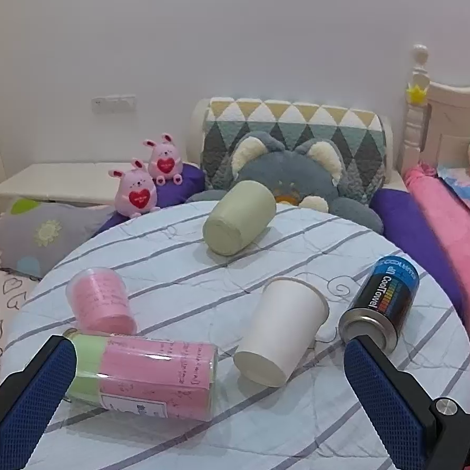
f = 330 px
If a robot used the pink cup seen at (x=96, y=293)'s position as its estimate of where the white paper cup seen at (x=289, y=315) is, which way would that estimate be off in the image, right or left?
left
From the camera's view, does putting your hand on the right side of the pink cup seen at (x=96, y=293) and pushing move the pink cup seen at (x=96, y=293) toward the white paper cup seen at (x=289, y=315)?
no
